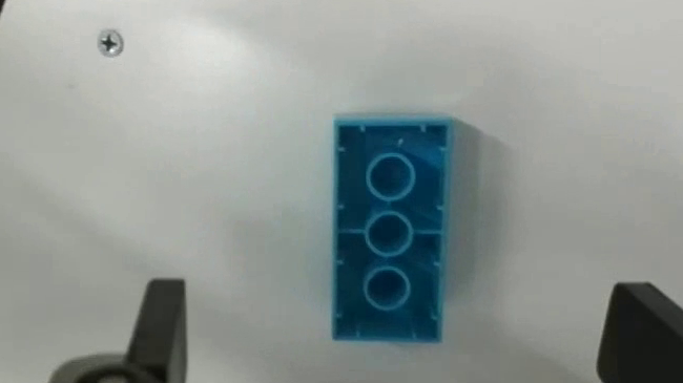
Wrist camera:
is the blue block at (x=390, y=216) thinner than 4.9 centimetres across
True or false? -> true
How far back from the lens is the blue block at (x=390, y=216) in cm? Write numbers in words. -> twenty-two centimetres
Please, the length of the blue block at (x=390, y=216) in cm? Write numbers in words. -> six centimetres
